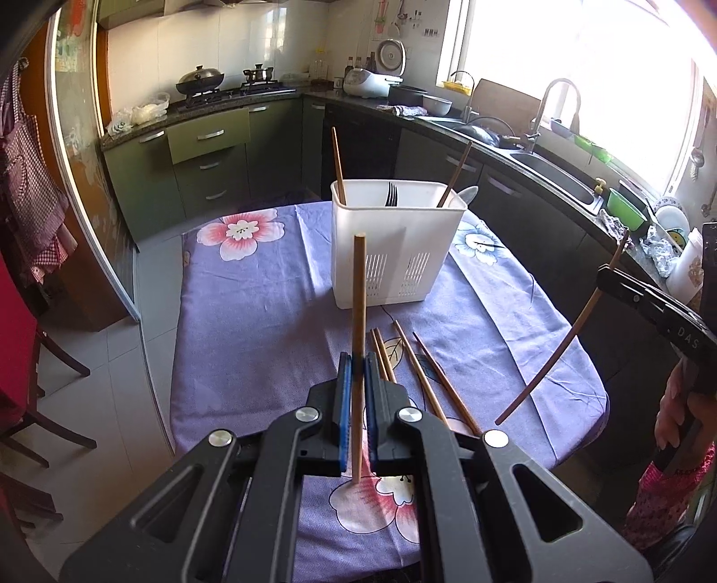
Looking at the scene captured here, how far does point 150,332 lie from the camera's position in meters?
1.065

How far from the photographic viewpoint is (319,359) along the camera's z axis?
0.315 meters

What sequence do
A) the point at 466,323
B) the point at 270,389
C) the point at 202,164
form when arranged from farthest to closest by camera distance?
the point at 202,164 → the point at 466,323 → the point at 270,389

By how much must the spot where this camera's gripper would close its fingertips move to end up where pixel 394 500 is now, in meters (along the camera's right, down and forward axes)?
(0.038, 0.168, 0.083)

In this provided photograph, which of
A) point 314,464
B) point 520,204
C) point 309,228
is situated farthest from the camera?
point 520,204

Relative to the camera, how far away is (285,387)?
285 mm

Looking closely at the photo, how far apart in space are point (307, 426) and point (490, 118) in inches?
58.20

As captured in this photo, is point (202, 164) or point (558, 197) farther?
point (202, 164)

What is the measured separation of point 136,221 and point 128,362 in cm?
90.5

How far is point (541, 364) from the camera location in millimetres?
331

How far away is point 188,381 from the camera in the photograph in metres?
0.271

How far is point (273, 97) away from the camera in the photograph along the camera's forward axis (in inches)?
51.57

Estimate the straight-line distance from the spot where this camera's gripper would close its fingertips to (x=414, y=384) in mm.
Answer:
200

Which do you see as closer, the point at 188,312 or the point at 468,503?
the point at 468,503

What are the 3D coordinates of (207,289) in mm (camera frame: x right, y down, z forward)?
(-221, -6, 368)

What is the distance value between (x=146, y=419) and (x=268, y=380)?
3.268 feet

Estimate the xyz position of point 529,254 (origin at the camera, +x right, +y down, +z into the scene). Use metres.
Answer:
(0.570, -0.129, 0.774)

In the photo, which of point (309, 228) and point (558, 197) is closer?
point (309, 228)

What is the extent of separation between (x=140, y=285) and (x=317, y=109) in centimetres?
147.2

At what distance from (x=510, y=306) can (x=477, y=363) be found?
143 millimetres

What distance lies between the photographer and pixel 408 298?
0.380 m

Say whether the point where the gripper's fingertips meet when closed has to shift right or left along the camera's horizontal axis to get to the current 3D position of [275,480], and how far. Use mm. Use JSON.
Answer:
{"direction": "left", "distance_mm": 19}

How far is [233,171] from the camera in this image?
1.518m

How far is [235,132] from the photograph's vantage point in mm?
1256

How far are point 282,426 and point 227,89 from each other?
2294mm

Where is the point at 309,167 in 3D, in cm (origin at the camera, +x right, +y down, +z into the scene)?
(-31.8, -86.4, 172.7)

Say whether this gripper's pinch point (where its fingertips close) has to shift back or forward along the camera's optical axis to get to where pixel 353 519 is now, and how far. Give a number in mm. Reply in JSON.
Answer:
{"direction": "forward", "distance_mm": 67}
